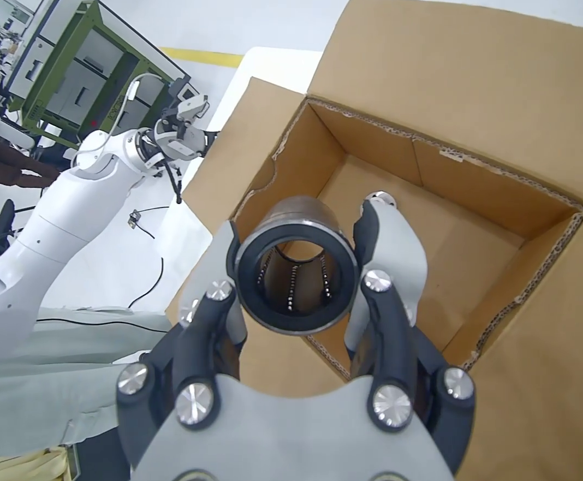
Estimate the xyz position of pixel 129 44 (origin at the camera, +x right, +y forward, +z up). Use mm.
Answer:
(-873, 1311, 1042)

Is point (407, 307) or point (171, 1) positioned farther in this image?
point (171, 1)

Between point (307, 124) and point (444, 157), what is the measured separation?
185mm

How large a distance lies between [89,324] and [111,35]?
1376 mm

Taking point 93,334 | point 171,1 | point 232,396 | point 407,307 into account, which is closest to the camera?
point 232,396

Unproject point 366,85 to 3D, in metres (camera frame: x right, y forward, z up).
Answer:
(0.078, 0.263, 0.164)

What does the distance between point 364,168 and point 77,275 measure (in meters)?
2.559

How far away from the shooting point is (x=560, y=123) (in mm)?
170

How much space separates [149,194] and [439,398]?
6.975 ft

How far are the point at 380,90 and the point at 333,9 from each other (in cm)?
161.4

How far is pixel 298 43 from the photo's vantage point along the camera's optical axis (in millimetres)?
1465

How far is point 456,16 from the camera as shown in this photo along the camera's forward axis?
0.683ft

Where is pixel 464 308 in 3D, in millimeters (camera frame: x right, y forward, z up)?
(224, 327, -90)

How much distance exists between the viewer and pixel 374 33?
0.840 ft

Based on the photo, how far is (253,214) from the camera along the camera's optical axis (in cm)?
38.8

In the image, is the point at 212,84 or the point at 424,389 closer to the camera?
the point at 424,389

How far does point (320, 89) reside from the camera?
11.79 inches

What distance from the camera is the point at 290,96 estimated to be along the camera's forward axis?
0.331 meters

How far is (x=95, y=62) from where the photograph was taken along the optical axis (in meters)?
1.333

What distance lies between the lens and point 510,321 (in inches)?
7.59

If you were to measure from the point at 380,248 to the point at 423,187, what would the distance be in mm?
314

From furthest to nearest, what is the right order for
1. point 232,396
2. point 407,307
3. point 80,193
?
point 80,193, point 407,307, point 232,396
